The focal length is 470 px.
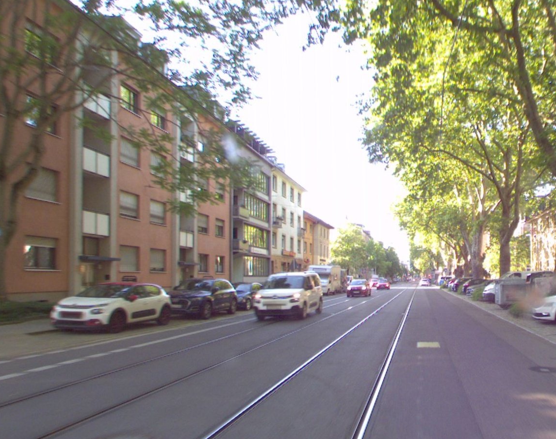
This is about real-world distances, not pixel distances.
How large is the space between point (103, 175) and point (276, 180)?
2979 cm

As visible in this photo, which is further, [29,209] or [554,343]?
[29,209]

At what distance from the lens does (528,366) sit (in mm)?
7113

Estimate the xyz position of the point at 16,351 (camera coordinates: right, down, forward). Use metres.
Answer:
(-5.52, 3.01, 12.41)

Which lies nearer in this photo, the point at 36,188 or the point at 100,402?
the point at 100,402

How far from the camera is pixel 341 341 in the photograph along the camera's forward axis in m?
11.1

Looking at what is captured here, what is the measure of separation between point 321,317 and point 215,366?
32.9 ft

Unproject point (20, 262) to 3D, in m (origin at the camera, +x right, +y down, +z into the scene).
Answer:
(-9.49, 1.84, 22.12)

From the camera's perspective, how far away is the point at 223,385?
6.93 m

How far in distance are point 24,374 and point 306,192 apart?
59.4m

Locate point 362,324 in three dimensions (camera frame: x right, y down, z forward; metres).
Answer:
(2.78, 3.38, 15.08)

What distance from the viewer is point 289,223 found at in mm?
60066

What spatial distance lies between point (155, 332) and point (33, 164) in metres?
7.76

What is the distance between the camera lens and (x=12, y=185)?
19.1 m

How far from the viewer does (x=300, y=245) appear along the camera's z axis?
64.9 meters

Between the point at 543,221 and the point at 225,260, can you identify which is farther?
the point at 543,221

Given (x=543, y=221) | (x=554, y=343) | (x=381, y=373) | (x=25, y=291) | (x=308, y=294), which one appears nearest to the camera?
(x=381, y=373)

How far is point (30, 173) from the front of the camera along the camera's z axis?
76.4 feet

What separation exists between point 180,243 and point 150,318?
54.6 feet

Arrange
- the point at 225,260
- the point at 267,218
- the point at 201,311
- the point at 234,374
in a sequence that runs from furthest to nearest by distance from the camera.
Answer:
the point at 267,218 > the point at 225,260 > the point at 201,311 > the point at 234,374

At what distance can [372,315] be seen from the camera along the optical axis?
1888cm

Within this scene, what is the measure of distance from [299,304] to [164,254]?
53.9 ft

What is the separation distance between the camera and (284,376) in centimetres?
737
